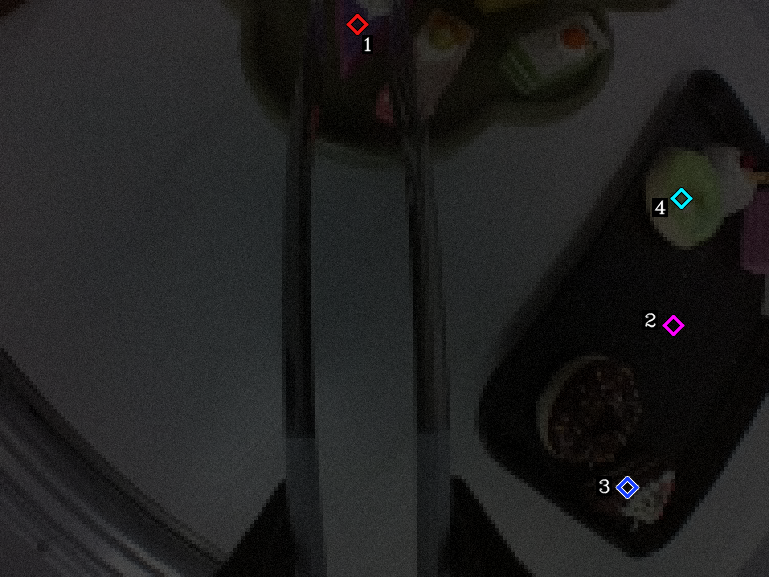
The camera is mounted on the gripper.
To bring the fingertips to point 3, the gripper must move 0.169 meters right, 0.127 meters down and 0.075 meters forward.
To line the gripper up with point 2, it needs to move 0.219 meters right.
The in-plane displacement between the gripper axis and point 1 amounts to 0.007 meters left and 0.129 meters up.
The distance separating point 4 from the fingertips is 0.248 meters.
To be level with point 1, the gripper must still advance 0.168 meters.
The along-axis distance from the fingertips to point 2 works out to 0.147 meters.
